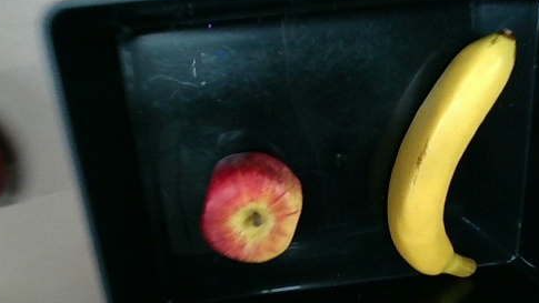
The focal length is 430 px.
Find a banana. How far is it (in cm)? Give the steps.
Position in the image: (462, 97)
Edge pixels: (423, 273), (466, 46)
Size in the image = √((466 − 423)² + (273 − 46)²) = 231 px
Real size ≈ 16.9 cm
Depth = focal length × real size / size in the image = 430 × 16.9 / 231 = 31.5 cm
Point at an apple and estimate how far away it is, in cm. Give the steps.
Position in the image: (255, 193)
Edge pixels: (236, 260), (267, 155)
Size in the image = √((267 − 236)² + (260 − 155)²) = 109 px
Real size ≈ 7.2 cm
Depth = focal length × real size / size in the image = 430 × 7.2 / 109 = 28.4 cm
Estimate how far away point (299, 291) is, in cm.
35.9
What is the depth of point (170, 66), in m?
0.301
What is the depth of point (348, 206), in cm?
34.2
